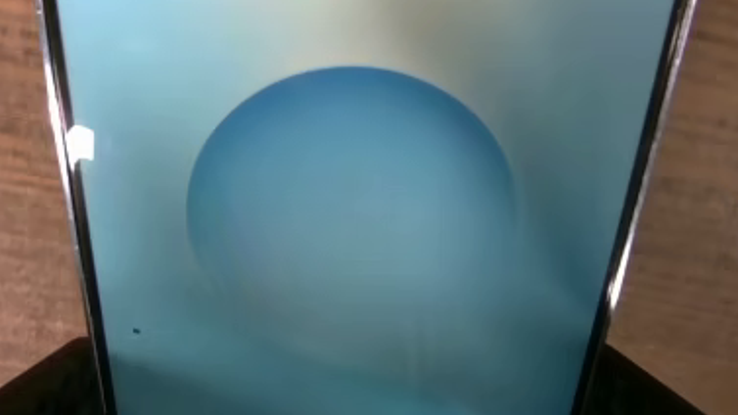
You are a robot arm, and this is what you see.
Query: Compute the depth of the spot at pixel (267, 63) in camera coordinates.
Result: 6.8 centimetres
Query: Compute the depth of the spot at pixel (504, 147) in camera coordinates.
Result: 7.4 centimetres
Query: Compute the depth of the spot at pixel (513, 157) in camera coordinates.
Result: 7.5 centimetres
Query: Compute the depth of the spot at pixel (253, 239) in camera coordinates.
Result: 7.7 centimetres
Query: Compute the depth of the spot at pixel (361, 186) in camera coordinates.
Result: 7.5 centimetres
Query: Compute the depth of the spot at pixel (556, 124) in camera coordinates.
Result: 7.3 centimetres
